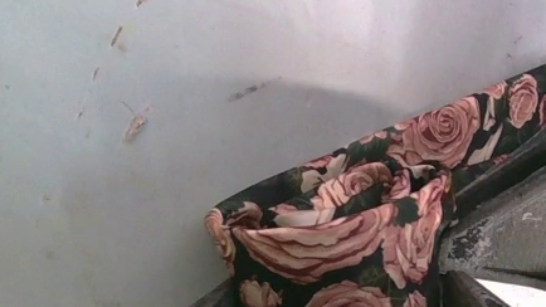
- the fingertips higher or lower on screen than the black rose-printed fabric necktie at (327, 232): lower
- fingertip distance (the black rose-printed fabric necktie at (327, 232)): 0.03 meters
